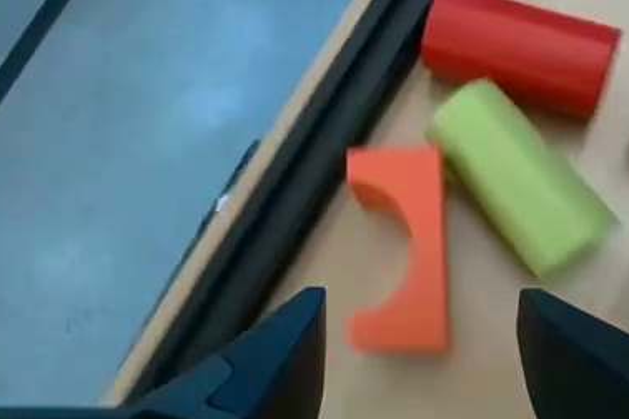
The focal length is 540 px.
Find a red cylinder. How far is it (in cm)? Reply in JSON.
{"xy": [500, 40], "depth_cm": 16.7}
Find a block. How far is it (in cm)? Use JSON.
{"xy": [551, 218], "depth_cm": 14.9}
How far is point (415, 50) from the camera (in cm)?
19.2
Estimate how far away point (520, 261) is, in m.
0.174
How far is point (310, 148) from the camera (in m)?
0.180
